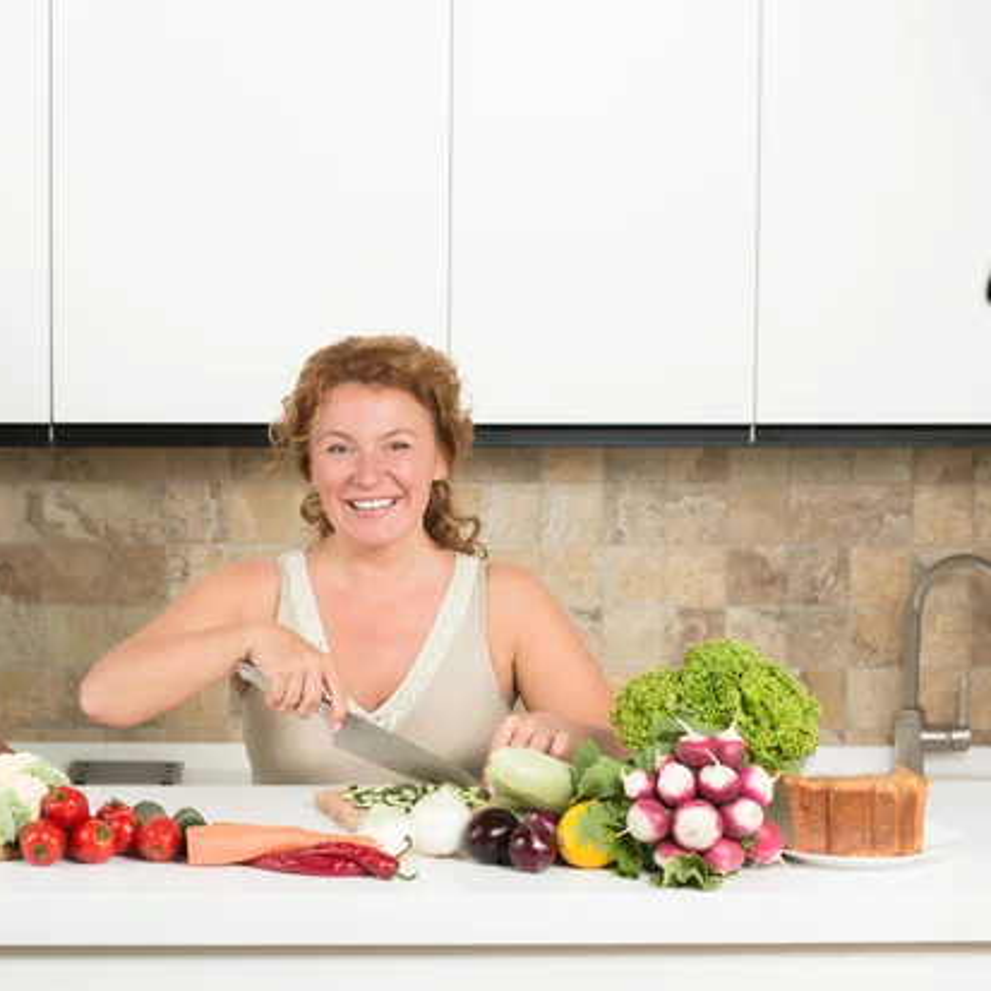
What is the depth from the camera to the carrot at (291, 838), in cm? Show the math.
Edge pixels: (184, 843), (377, 844)
Real size parallel to the image plane ≈ 17.1 cm
Apparent size = √((377 − 184)² + (844 − 843)²) = 193 px
Focal length ≈ 1730 px
Depth = focal length × real size ÷ apparent size = 1730 × 17.1 ÷ 193 = 153.3 cm
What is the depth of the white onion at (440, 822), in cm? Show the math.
Edge pixels: (442, 786), (441, 857)
Real size parallel to the image plane ≈ 6.4 cm
Apparent size = √((442 − 441)² + (857 − 786)²) = 71 px
Depth = focal length × real size ÷ apparent size = 1730 × 6.4 ÷ 71 = 155.9 cm
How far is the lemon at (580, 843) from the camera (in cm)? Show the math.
Edge pixels: (584, 801), (584, 869)
Real size parallel to the image plane ≈ 6.0 cm
Apparent size = 869 − 801 = 68 px
Depth = focal length × real size ÷ apparent size = 1730 × 6.0 ÷ 68 = 152.6 cm
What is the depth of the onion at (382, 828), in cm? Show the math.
Edge pixels: (364, 813), (414, 847)
Real size parallel to the image plane ≈ 5.4 cm
Apparent size = √((414 − 364)² + (847 − 813)²) = 60 px
Depth = focal length × real size ÷ apparent size = 1730 × 5.4 ÷ 60 = 155.7 cm
